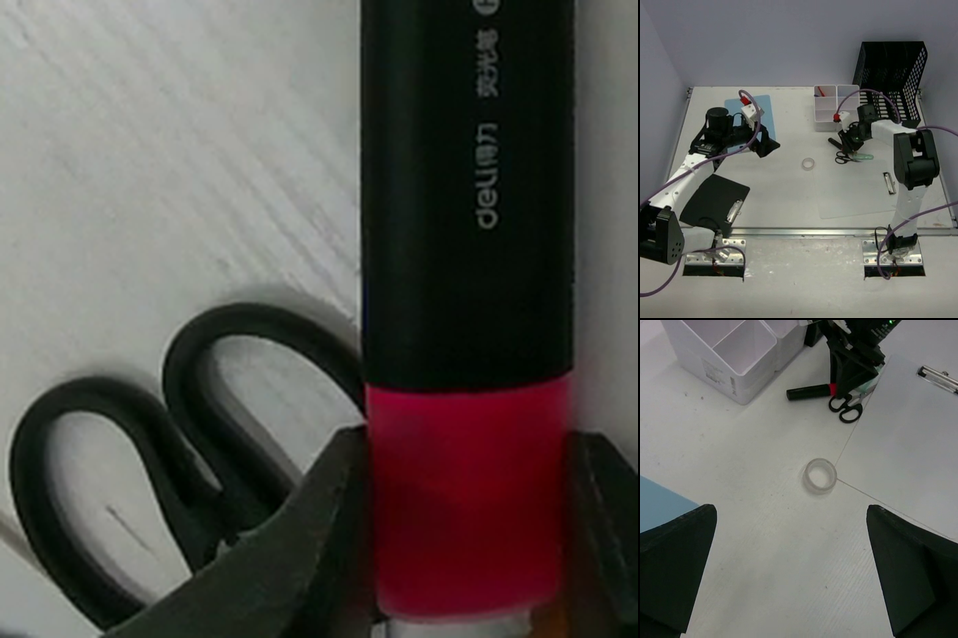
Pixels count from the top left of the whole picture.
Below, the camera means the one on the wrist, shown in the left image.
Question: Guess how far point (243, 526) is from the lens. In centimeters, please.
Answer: approx. 16.0 cm

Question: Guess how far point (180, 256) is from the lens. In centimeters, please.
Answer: approx. 15.4 cm

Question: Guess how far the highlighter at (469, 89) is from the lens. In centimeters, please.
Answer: approx. 12.1 cm

